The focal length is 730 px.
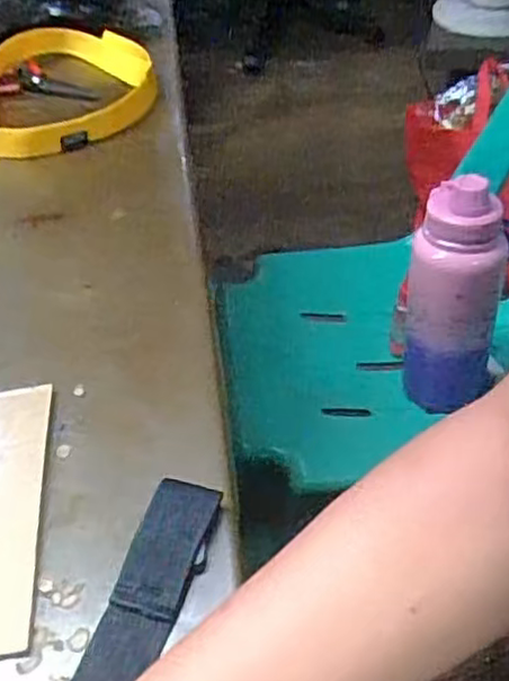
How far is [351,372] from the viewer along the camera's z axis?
86.0 centimetres

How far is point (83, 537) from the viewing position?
36.2cm

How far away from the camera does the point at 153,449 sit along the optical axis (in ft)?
1.299

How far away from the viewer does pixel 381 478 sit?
0.309m

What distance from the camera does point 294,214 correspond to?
1.821 metres

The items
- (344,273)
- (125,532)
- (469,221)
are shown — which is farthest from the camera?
(344,273)

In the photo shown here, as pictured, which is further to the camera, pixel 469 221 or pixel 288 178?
pixel 288 178

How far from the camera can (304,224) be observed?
1.867 metres

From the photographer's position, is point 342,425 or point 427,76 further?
point 427,76

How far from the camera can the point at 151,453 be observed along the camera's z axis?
394mm

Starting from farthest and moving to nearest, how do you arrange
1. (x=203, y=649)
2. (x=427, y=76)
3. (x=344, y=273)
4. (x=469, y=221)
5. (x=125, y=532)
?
(x=427, y=76) → (x=344, y=273) → (x=469, y=221) → (x=125, y=532) → (x=203, y=649)

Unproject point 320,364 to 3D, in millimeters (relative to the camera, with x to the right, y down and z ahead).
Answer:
(77, 29, 860)

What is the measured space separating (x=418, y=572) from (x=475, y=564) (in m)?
0.021

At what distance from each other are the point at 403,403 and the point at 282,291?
0.216 meters

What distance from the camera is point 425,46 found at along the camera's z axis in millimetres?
1784

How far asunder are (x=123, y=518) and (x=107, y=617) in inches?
1.99

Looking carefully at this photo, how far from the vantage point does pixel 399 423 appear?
81.3cm

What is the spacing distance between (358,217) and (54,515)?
1645mm

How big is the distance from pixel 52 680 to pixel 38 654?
14 millimetres

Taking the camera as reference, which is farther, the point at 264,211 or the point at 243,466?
the point at 264,211

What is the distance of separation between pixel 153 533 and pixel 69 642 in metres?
0.061

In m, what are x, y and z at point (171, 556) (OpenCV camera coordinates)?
(-0.039, 0.101, 0.342)

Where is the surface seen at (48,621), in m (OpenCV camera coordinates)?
(-0.094, 0.128, 0.331)
